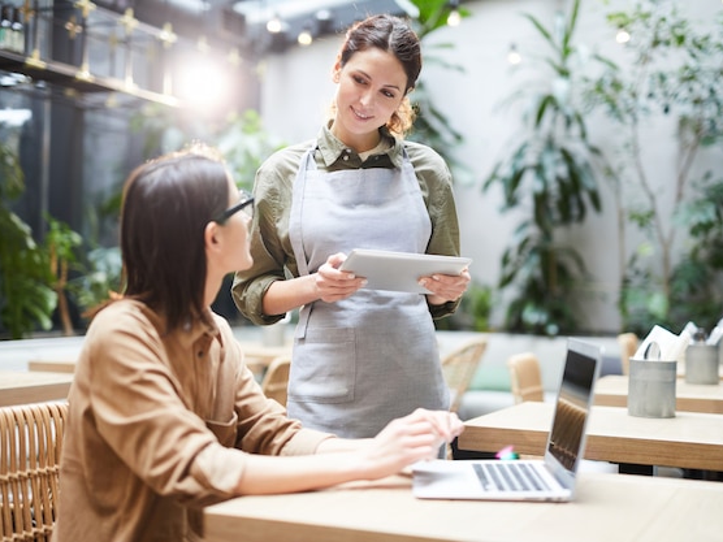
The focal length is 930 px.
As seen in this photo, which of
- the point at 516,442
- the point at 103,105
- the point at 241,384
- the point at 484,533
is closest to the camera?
the point at 484,533

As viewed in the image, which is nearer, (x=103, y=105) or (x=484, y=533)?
(x=484, y=533)

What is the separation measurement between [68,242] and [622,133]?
427 centimetres

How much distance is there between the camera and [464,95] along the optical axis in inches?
317

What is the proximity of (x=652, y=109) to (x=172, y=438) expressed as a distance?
656 centimetres

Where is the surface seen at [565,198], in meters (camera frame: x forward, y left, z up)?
(7.12, -1.55, 0.55)

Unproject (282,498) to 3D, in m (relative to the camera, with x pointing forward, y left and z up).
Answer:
(1.40, 0.12, -0.34)

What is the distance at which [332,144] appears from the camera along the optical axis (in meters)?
2.33

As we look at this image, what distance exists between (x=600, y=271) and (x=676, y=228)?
694mm

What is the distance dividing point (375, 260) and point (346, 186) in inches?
17.9

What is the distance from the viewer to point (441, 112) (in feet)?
26.6

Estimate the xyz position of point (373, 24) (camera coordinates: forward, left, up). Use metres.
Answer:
(2.25, -0.03, 0.60)

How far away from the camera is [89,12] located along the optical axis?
6254 millimetres

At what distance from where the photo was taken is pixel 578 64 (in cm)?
729

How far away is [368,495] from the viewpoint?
4.66 ft

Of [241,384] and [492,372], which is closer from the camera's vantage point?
[241,384]

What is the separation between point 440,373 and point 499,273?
221 inches

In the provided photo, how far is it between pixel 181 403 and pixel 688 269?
588 centimetres

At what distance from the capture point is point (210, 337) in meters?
1.61

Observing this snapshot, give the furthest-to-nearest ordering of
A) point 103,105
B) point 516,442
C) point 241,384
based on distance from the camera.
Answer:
1. point 103,105
2. point 516,442
3. point 241,384

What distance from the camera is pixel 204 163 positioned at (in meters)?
1.56

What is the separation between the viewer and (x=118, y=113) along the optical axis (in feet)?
22.7

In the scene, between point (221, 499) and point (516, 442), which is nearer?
point (221, 499)
